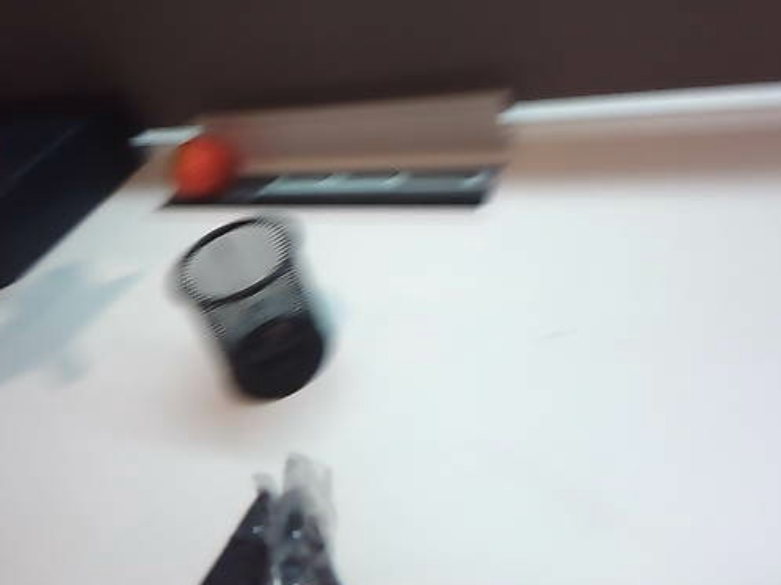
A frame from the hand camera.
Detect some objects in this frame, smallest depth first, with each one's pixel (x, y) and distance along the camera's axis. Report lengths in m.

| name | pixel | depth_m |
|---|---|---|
| black mesh cup | [242, 276] | 0.524 |
| red ball | [203, 165] | 0.760 |

